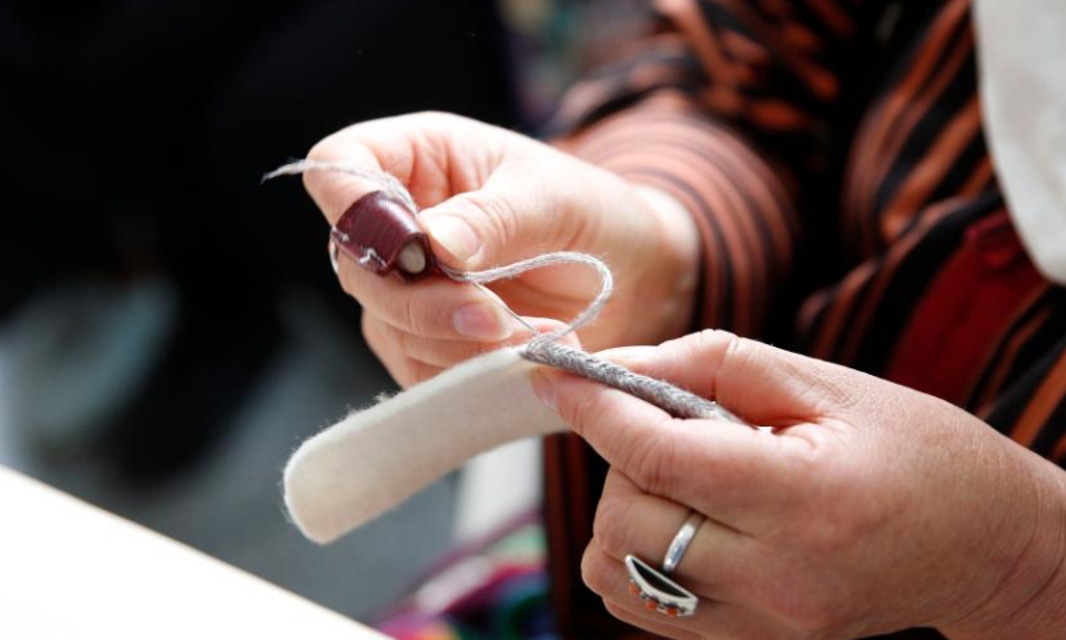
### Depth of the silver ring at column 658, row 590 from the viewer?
About 0.345 m

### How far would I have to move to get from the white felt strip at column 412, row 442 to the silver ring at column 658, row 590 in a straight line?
About 0.086 m

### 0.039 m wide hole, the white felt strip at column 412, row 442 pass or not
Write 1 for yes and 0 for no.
1

